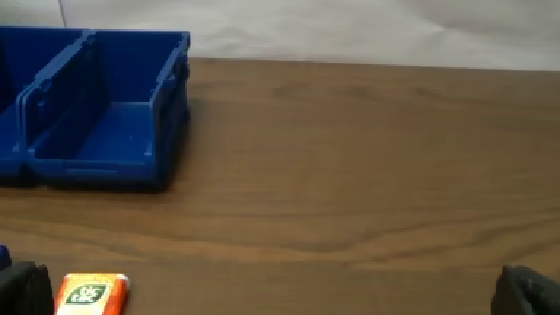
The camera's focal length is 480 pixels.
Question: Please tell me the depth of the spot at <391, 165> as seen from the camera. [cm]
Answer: 42.5 centimetres

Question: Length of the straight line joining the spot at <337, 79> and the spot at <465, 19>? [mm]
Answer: 168 millimetres

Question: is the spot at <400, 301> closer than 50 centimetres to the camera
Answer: Yes

